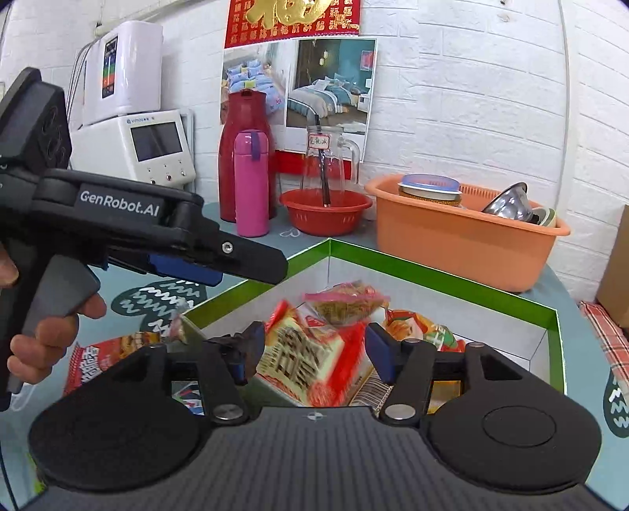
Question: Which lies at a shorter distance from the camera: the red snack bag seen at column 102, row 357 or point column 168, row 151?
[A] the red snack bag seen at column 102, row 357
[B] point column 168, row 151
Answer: A

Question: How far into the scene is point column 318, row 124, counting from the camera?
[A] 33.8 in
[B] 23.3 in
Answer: B

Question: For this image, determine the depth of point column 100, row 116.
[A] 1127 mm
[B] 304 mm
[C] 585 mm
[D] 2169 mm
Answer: C

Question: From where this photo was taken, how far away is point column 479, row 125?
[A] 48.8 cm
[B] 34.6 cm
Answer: A

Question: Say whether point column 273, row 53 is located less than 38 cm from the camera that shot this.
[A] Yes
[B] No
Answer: B

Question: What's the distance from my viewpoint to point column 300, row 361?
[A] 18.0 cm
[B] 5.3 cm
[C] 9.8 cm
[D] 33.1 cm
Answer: A

